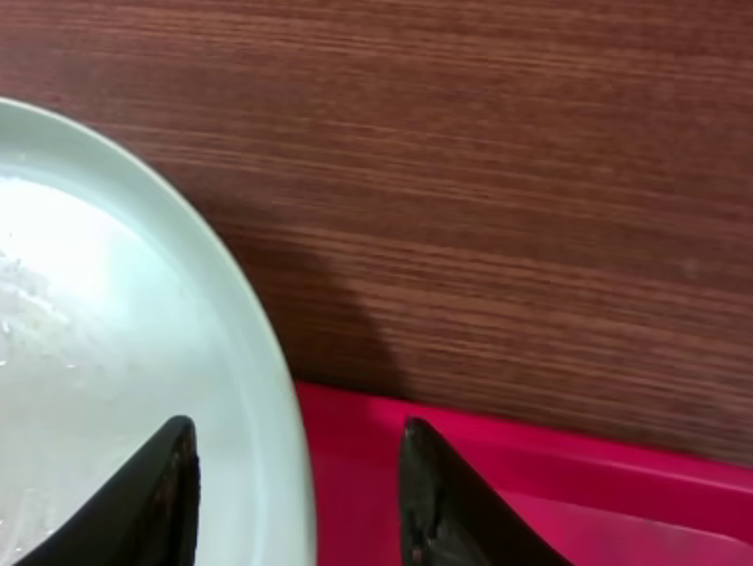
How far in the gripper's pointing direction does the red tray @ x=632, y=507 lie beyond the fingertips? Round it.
0.03 meters
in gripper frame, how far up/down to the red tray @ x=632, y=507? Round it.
Down: 0.05 meters
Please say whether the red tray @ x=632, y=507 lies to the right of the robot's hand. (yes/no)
Yes
